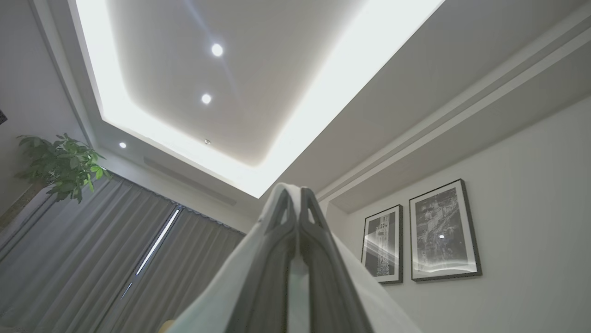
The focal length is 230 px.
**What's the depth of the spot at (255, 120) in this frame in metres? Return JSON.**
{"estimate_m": 2.35}

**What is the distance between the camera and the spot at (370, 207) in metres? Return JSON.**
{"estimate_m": 2.18}

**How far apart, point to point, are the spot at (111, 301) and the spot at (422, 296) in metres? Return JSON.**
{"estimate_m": 3.36}

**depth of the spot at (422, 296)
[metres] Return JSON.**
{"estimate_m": 1.27}

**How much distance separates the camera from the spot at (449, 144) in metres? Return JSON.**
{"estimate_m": 1.49}

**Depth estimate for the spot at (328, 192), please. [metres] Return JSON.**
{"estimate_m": 2.45}

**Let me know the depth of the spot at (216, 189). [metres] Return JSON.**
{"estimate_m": 3.42}

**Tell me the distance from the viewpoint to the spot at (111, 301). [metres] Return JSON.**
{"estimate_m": 2.62}

